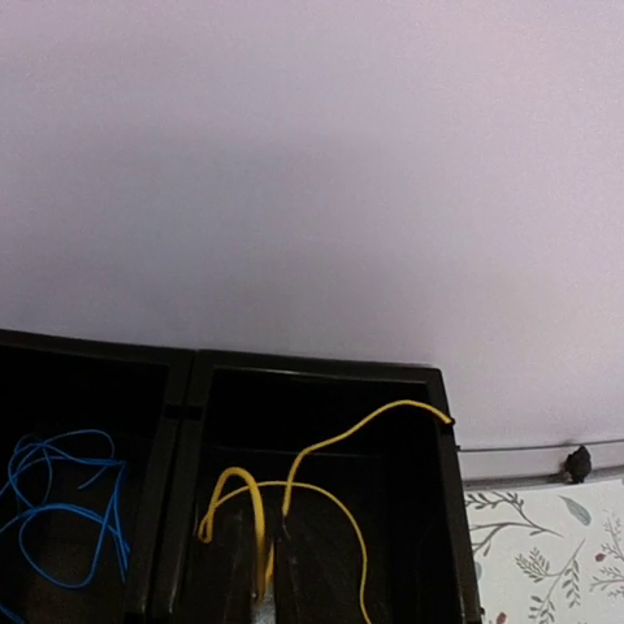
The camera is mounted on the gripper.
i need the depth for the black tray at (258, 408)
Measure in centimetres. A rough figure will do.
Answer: Around 22 cm.
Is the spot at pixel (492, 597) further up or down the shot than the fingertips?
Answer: Down.
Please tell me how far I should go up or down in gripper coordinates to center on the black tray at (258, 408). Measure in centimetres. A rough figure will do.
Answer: Down: 5 cm.
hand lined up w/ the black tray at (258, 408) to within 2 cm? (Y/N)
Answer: N
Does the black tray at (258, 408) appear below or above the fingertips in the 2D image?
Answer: Above.
